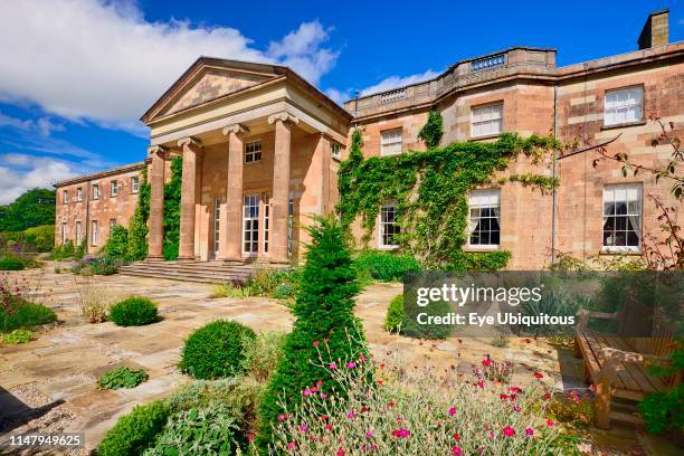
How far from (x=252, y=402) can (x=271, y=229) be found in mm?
10307

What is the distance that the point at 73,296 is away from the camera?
30.5 feet

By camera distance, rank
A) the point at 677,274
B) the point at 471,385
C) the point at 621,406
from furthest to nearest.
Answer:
the point at 677,274
the point at 621,406
the point at 471,385

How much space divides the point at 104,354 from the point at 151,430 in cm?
311

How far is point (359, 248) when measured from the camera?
1523 centimetres

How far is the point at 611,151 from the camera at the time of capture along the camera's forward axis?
1127 cm

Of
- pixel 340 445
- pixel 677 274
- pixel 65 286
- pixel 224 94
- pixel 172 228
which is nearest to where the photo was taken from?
pixel 340 445

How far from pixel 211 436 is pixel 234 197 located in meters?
11.7

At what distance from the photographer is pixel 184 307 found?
311 inches

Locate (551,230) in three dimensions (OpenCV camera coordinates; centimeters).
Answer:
(770, 10, 1177)

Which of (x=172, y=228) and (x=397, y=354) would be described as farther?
(x=172, y=228)

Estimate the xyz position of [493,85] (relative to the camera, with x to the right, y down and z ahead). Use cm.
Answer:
(587, -553, 1242)

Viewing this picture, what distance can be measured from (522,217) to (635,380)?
386 inches

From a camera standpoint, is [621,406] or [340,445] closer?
[340,445]

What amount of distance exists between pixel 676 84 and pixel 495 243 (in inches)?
298

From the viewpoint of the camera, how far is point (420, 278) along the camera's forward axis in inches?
360

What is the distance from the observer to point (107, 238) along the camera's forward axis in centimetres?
2431

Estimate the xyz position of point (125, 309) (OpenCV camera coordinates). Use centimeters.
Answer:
(-419, 157, 620)

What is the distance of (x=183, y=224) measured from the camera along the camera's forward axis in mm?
15258

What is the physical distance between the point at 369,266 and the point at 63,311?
9536 millimetres

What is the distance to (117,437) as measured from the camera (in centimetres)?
224

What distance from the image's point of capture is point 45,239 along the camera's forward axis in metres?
33.4
